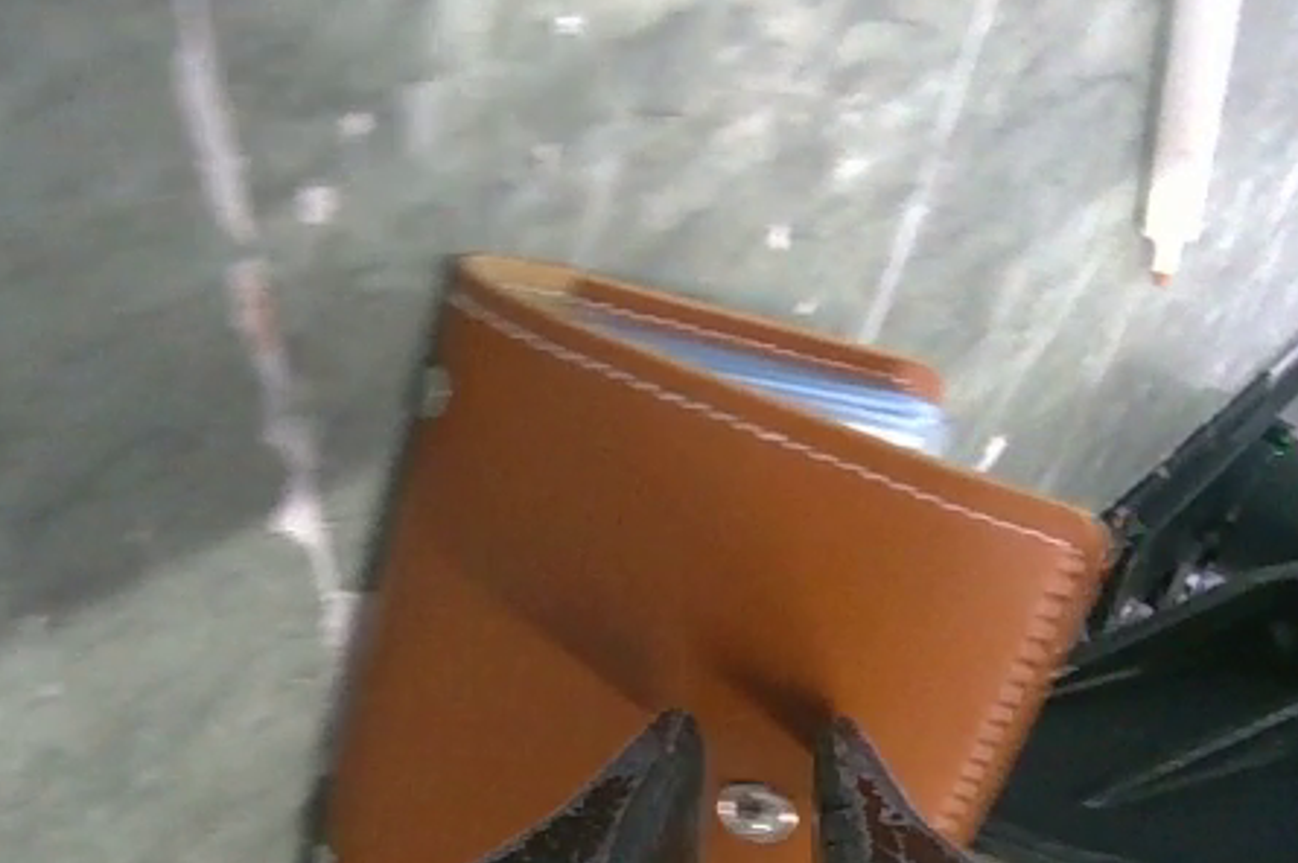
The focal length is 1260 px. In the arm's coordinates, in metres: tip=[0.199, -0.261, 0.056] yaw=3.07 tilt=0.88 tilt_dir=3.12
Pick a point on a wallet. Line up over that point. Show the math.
Wallet: pixel (686, 535)
Spot straight below the gripper: (730, 708)
Gap right in the picture: about 0.007 m, after correcting for the viewing angle (in raw pixels, the point is left of the landing spot)
Gap up in the picture: about 0.017 m
Picture right, in the arm's axes = (cos(yaw), sin(yaw)) = (cos(3.07), sin(3.07)) = (-0.997, 0.072)
Picture up, in the arm's axes = (-sin(yaw), cos(yaw)) = (-0.072, -0.997)
Move = gap right * picture right + gap up * picture up = 0.007 * (-0.997, 0.072) + 0.017 * (-0.072, -0.997) = (-0.008, -0.016) m
Target = tip + move = (0.199, -0.261) + (-0.008, -0.016) = (0.191, -0.277) m
Length of the move = sqrt((-0.008)^2 + (-0.016)^2) = 0.018 m
Lined up before the move (within 0.02 m)? 0.018 < 0.02, so yes
